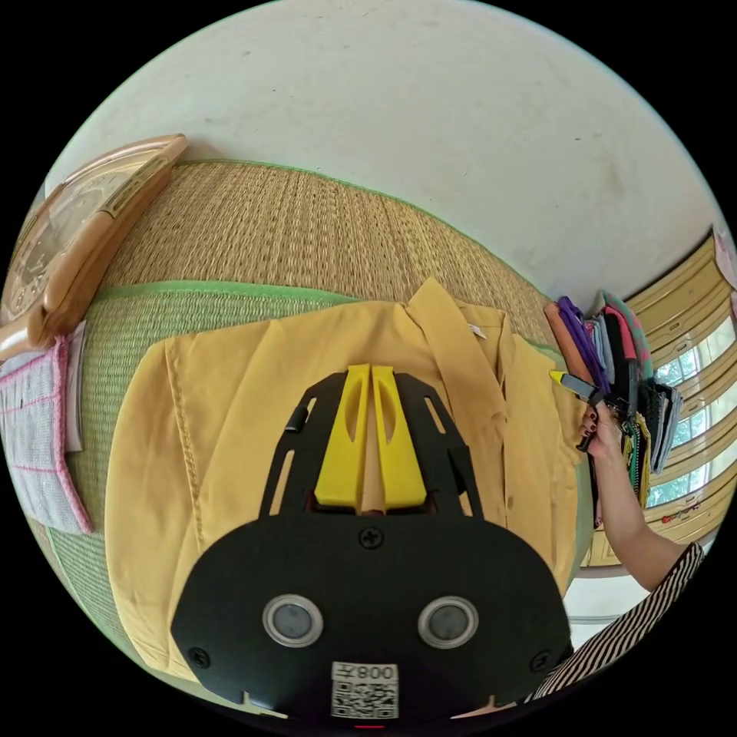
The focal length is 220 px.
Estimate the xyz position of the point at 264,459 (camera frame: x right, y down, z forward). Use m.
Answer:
(-0.073, 0.058, 0.133)

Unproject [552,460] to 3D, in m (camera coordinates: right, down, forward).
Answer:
(0.345, 0.160, 0.304)

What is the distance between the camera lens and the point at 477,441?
223 mm

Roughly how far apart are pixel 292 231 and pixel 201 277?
119 mm

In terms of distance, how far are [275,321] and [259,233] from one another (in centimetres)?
12.3

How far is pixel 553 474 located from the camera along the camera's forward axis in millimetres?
294

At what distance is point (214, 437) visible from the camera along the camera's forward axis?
0.12m

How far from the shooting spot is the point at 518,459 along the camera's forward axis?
255mm

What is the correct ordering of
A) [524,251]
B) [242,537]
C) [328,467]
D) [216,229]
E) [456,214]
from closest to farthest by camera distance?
[242,537]
[328,467]
[216,229]
[456,214]
[524,251]

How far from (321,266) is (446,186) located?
14.31 inches

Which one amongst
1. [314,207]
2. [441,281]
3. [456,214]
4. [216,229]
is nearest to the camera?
[216,229]

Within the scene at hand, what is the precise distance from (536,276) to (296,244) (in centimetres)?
81.9

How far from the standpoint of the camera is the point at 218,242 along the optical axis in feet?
0.55

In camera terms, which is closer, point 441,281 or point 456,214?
point 441,281

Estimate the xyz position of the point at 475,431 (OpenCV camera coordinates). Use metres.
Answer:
(0.119, 0.062, 0.222)

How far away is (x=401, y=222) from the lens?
1.066ft

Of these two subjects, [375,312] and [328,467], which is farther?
[375,312]

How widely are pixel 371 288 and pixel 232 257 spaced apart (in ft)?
0.51

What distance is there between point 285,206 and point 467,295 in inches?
12.54

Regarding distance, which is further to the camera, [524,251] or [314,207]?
[524,251]

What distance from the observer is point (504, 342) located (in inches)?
12.12

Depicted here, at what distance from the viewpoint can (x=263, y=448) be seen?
136 mm

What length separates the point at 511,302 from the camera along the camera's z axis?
0.44 metres
